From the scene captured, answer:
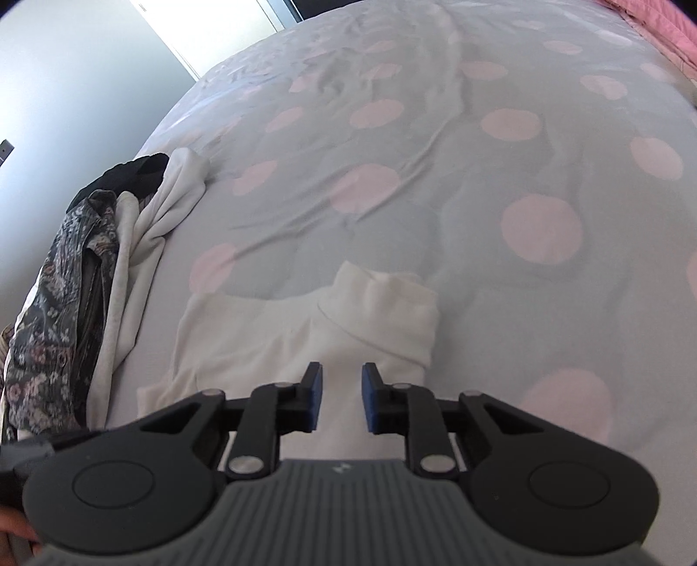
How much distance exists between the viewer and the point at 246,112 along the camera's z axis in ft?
1.893

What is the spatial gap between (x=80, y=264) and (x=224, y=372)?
29.0cm

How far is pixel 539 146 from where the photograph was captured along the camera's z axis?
0.260 metres

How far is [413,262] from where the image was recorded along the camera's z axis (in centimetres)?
25.3

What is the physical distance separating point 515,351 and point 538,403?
3.9 centimetres

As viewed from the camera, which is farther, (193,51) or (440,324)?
(193,51)

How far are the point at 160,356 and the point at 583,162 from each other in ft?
1.573

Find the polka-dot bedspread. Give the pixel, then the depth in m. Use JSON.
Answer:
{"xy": [436, 183], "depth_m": 0.286}

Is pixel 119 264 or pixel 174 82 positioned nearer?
pixel 119 264

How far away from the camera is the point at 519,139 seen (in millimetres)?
273

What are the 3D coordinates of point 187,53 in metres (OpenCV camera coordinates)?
(-1.164, -1.811, 1.764)

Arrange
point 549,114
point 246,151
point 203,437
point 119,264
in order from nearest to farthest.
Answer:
point 203,437 → point 549,114 → point 119,264 → point 246,151

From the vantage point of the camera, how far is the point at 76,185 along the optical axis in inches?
48.59

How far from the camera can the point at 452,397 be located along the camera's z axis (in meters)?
0.192

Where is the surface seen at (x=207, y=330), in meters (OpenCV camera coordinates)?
(-0.126, 0.034, 0.289)

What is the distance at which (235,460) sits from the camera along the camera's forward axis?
5.8 cm

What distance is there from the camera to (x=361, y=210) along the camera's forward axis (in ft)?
0.996

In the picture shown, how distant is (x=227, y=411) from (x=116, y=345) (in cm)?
35.4
